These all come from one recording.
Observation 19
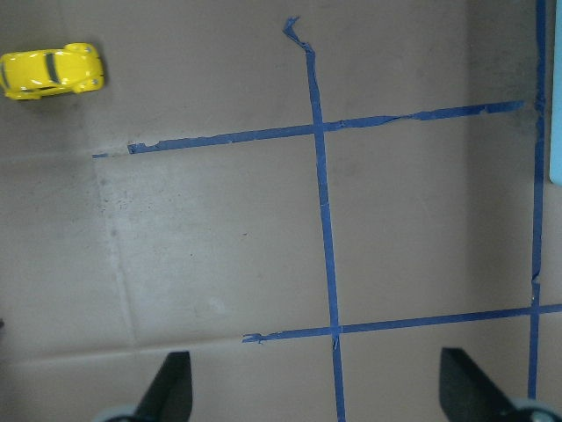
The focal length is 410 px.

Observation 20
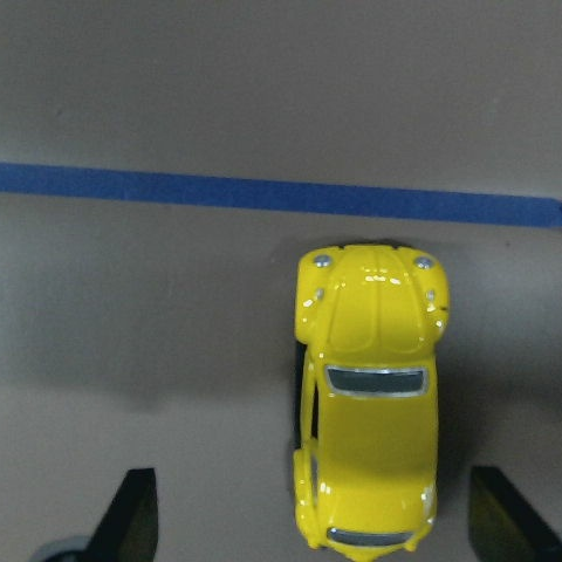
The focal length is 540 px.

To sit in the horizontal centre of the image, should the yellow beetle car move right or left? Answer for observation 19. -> Right
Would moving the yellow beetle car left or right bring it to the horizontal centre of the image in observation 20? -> Left
